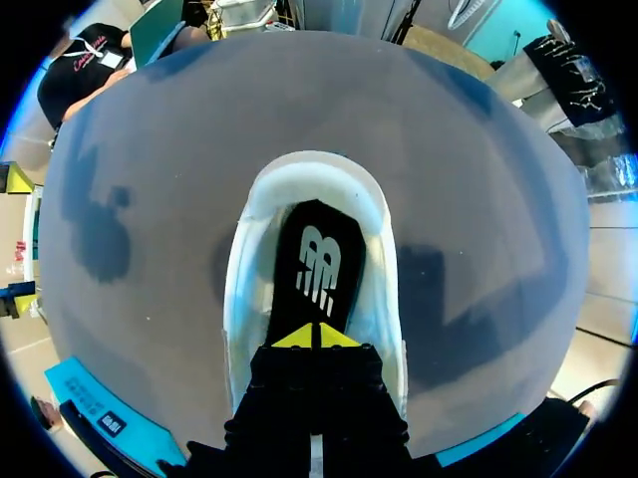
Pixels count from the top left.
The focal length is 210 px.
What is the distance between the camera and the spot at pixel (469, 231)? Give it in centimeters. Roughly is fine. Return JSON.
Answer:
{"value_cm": 18}
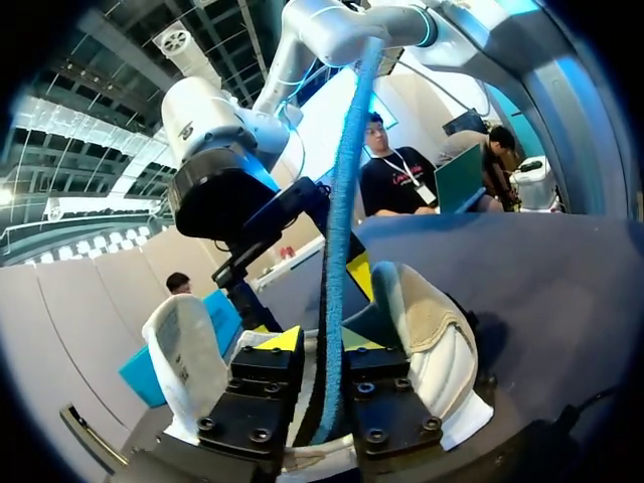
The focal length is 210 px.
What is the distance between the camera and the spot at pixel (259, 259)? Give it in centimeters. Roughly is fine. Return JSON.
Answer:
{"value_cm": 248}
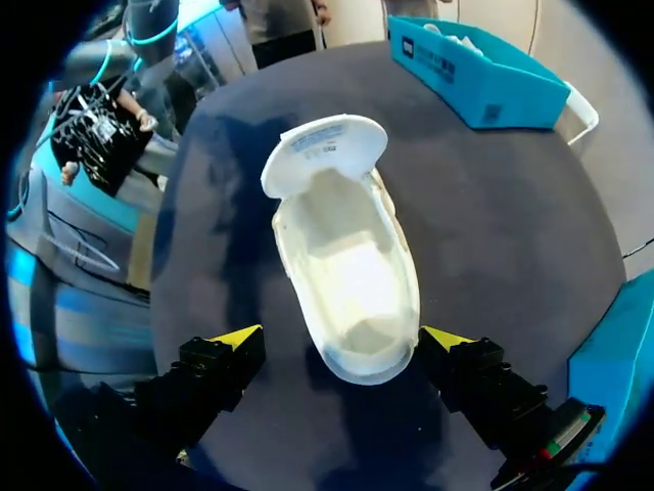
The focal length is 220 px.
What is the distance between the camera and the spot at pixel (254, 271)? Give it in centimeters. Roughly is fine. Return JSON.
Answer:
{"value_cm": 26}
